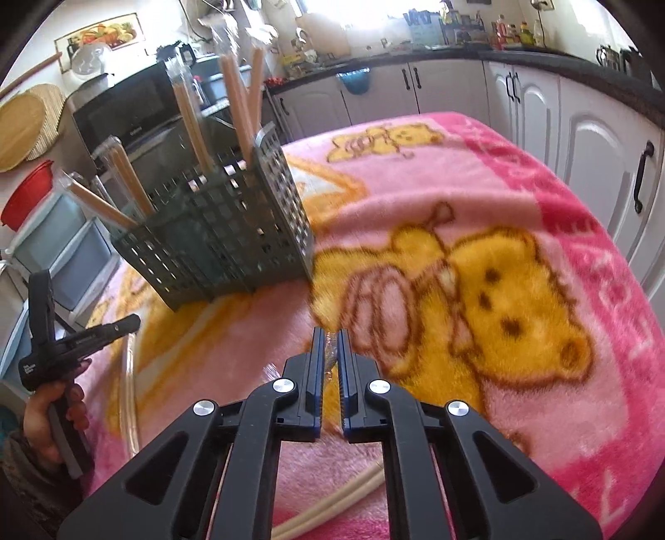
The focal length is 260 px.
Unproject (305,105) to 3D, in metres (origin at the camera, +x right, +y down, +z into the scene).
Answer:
(-0.149, -1.008, 1.286)

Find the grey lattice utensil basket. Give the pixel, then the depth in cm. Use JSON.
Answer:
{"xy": [232, 233], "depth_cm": 18.2}

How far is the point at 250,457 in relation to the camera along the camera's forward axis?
47 mm

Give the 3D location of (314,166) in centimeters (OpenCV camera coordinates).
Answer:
(-2.7, -17.8, 39.9)

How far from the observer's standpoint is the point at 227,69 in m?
0.092

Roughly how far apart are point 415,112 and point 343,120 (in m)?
0.424

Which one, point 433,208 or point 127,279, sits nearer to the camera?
point 433,208

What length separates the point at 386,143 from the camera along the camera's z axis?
39.0cm

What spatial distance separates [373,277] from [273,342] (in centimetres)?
9.0

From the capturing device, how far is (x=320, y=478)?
10.5 cm

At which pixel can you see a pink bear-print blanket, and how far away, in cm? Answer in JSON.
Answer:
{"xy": [478, 200], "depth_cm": 20.3}

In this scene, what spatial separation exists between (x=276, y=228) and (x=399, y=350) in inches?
4.66

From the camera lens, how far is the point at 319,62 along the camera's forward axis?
1309 millimetres

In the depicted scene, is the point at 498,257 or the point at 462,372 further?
the point at 498,257

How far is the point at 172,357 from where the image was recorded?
0.199 m

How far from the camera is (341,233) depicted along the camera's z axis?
24.5 centimetres

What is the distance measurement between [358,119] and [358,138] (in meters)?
1.047

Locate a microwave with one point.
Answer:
(124, 108)

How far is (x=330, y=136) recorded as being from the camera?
1.680ft

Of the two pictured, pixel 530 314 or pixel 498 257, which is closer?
pixel 530 314
